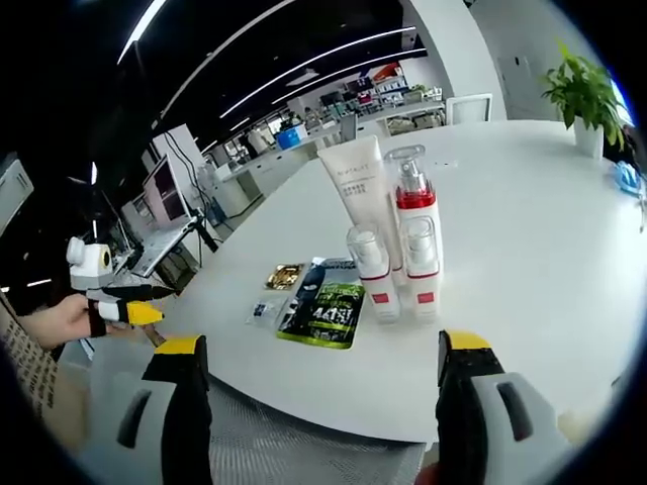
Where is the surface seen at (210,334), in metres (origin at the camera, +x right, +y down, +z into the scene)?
(-0.203, 0.171, 0.326)

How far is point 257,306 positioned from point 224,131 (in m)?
5.78

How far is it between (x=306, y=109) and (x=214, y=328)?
18.451 ft

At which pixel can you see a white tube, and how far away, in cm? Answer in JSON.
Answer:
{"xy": [361, 192], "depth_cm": 20.0}

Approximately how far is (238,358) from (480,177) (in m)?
0.59

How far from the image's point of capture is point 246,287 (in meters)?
0.41

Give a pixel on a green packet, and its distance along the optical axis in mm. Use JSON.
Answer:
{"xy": [329, 311], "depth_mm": 271}

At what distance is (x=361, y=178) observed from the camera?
19.2 centimetres

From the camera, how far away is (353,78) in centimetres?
397.2

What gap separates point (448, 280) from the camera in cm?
22.9

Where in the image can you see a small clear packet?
[262, 311]

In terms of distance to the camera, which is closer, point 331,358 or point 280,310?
point 331,358

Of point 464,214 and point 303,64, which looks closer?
point 464,214

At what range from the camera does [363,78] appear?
3.69 metres

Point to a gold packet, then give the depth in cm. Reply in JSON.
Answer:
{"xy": [284, 276], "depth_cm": 38.4}

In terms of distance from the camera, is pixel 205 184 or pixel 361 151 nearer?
pixel 361 151

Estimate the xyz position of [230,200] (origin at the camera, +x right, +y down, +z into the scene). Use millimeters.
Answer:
(-1559, -713, 3391)

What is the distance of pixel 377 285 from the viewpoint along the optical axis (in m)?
0.19

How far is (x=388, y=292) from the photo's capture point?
0.628ft

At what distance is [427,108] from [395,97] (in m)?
2.50

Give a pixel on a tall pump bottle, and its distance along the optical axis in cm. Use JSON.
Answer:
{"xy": [414, 227], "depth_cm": 15.2}

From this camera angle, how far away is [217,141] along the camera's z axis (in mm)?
4722
